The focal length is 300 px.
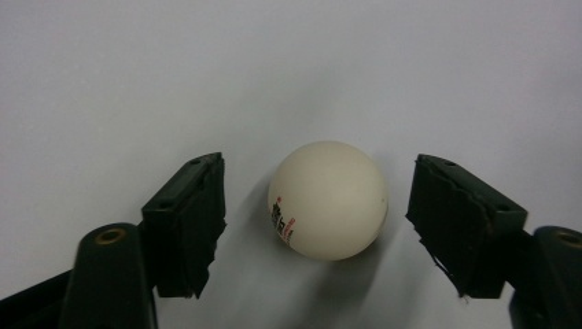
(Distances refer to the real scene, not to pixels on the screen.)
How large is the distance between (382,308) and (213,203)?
72mm

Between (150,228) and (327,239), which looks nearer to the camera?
(150,228)

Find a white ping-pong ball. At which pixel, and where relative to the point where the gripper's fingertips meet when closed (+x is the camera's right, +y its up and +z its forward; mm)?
(329, 201), offset (1, -3, -28)

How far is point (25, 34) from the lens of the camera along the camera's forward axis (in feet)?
0.523

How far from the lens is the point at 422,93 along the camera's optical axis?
14.6 cm

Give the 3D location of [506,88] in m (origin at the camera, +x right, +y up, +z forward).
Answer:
(0.108, 0.038, 0.148)

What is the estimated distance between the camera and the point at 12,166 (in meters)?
0.128

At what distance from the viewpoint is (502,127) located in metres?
0.139

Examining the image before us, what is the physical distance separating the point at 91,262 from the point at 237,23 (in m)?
0.145

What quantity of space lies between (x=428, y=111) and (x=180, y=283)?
0.420ft

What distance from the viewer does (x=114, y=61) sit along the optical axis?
0.153m

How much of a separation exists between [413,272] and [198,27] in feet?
0.523

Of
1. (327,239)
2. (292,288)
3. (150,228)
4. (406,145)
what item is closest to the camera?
(150,228)

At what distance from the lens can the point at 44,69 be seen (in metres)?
0.150

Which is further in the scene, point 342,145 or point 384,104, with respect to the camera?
point 384,104

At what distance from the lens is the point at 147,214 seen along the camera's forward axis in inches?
2.59

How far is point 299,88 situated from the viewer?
0.147 m

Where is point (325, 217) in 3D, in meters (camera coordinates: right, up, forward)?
(0.010, -0.015, 0.086)
